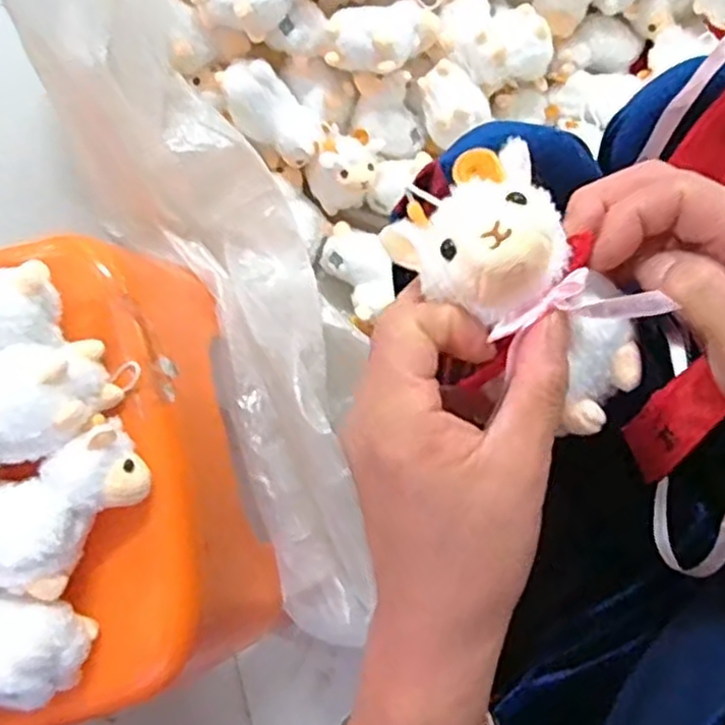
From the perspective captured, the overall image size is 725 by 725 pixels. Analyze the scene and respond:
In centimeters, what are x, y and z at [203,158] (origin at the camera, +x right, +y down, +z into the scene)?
(-14.3, -18.6, 69.0)

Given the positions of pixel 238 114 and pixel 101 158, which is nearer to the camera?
pixel 101 158

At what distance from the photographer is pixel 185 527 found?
1.718 ft

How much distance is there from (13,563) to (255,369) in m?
0.287

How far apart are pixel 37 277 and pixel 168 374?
0.107 metres

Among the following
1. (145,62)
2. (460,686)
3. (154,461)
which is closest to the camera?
(460,686)

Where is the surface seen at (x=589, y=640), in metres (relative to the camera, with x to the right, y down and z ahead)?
(0.113, 0.138, 0.379)

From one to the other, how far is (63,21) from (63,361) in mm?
272

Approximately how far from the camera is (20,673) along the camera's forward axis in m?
0.452

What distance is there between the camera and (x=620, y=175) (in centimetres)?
29.0

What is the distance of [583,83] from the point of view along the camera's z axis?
806 mm

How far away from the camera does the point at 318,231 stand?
0.826 meters

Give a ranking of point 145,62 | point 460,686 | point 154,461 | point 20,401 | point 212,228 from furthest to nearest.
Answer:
point 212,228, point 145,62, point 154,461, point 20,401, point 460,686

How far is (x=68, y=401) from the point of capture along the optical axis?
470mm

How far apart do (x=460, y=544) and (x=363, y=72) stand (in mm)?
619

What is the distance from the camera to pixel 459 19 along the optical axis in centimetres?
78.1

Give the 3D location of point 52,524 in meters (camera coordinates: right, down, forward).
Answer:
(-0.180, 0.094, 0.469)

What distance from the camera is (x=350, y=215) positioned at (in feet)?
2.745

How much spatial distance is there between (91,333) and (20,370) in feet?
0.229

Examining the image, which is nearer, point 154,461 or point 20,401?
point 20,401

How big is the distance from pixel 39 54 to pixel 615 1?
0.582 m

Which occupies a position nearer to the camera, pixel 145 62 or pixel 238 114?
pixel 145 62

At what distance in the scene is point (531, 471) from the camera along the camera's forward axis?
0.270 m
